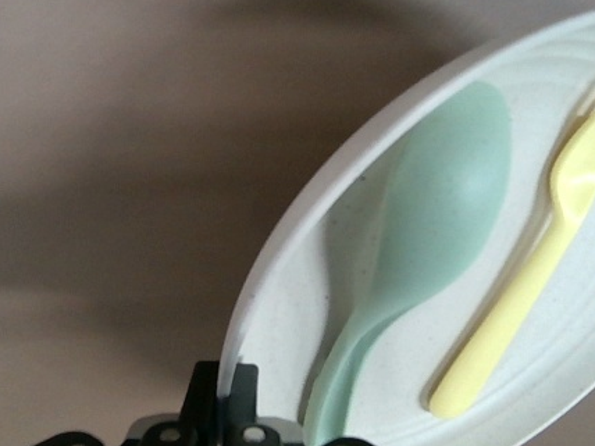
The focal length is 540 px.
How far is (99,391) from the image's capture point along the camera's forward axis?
24.5 cm

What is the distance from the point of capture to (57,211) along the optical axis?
0.20m

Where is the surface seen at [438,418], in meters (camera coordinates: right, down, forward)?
(0.057, 0.080, 0.226)

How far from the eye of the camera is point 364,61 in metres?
0.20

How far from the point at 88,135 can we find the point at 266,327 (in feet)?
0.31

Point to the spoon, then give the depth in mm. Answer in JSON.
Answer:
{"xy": [421, 220], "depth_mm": 156}

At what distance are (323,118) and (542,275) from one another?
0.320ft

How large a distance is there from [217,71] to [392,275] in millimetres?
94

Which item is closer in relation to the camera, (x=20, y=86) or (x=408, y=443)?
(x=20, y=86)

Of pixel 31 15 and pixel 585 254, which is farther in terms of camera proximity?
pixel 585 254

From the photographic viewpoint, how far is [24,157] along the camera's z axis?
0.18m

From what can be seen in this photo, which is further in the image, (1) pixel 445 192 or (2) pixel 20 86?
(2) pixel 20 86

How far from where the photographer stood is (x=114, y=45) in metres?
0.17

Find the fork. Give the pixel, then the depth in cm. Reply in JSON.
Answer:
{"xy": [545, 261], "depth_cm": 19.2}

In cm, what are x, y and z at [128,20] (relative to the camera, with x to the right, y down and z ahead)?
(-5.6, -6.7, 17.3)

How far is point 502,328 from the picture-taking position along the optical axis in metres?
0.20

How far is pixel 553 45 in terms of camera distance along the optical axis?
14.1 centimetres

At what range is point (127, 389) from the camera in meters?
0.25

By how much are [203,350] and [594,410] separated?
27.2cm
